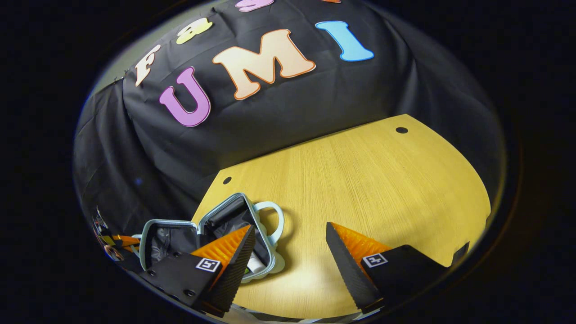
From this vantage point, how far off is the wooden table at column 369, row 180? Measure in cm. approximately 37.4 cm
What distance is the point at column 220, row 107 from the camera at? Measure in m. approximately 0.537 m
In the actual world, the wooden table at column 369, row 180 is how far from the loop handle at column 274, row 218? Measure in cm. approximately 30.7 cm
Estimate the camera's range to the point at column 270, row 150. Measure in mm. approximately 707 mm
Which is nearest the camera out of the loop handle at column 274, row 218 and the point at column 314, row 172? the loop handle at column 274, row 218
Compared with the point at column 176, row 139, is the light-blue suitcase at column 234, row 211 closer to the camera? yes
